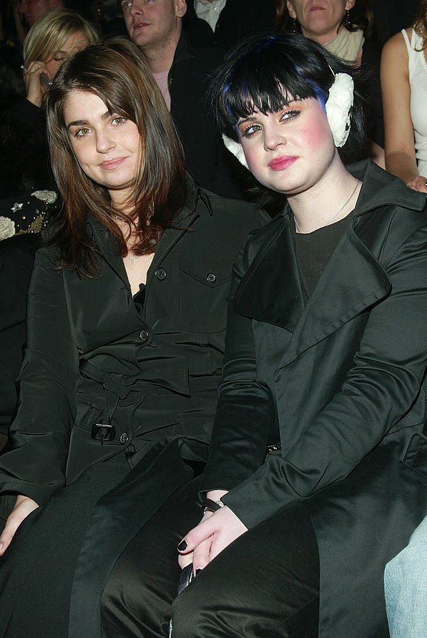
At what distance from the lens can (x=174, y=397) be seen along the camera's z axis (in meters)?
2.05

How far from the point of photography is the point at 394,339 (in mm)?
1704

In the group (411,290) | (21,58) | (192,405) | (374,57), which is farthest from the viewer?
(21,58)

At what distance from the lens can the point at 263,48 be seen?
1901 millimetres

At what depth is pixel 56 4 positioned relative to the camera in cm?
454

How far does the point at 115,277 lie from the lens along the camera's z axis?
216 centimetres

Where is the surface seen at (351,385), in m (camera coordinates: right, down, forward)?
(0.29, 0.14, 1.71)

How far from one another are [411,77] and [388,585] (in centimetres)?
192

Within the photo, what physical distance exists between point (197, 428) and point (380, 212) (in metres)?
0.69

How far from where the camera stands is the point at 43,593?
1.73 meters

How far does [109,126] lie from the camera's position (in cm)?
216

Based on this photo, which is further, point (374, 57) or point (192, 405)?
point (374, 57)

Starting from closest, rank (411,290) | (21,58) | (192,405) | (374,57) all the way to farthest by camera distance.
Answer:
(411,290)
(192,405)
(374,57)
(21,58)

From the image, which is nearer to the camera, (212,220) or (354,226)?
(354,226)

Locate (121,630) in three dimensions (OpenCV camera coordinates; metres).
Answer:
(-0.19, 0.64, 1.62)

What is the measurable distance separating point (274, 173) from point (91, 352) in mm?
704

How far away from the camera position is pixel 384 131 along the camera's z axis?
3.00 m

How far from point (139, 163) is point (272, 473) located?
0.98 metres

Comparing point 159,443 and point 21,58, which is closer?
point 159,443

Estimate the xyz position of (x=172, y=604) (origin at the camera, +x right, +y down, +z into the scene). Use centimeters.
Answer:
(-8, 55, 155)

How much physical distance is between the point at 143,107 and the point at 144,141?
88 mm

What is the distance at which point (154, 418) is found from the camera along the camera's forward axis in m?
2.03

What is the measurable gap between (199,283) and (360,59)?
5.17 feet
